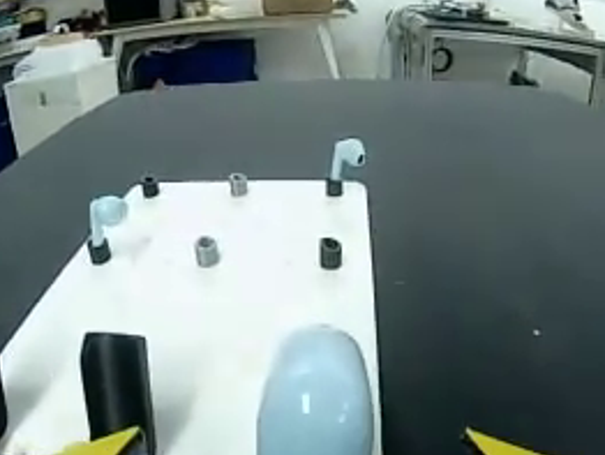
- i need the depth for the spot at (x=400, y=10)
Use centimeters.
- It's about 249.0 cm away.
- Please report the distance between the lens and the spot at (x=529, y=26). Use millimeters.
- Roughly 2044 mm from the viewpoint.
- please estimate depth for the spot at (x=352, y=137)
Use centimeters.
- 43.1 cm.
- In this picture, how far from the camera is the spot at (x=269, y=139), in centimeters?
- Its depth is about 43.3 cm.
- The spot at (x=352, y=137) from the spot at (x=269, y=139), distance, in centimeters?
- It's about 7.4 cm.
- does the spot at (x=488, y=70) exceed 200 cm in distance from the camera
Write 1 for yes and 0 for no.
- 1
